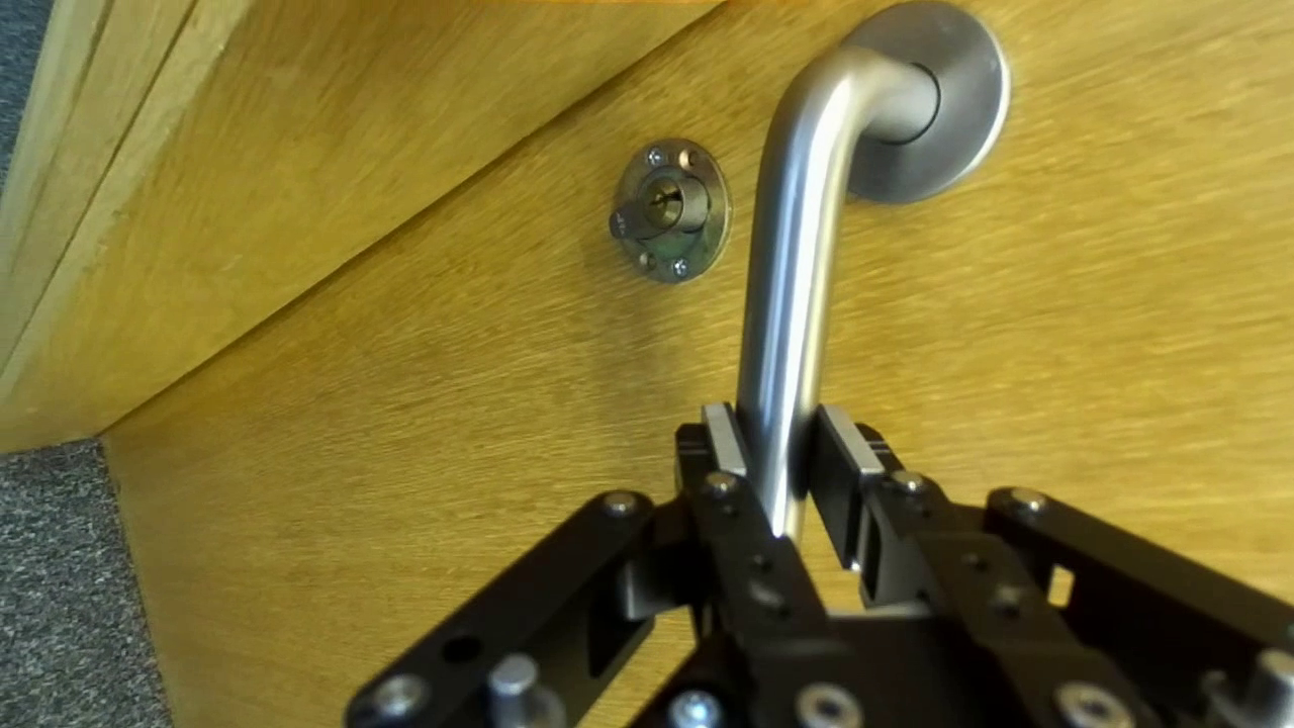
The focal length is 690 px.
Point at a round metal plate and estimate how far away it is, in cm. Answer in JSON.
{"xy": [923, 33], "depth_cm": 17.5}
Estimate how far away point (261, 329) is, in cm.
48.4
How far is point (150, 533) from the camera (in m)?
0.78
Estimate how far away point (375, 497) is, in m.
0.41
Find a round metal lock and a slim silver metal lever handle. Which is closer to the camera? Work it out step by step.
Round metal lock: pixel (671, 215), depth ≈ 21.6 cm
Slim silver metal lever handle: pixel (869, 97), depth ≈ 15.2 cm
Comparison: 15.2 < 21.6
Answer: slim silver metal lever handle
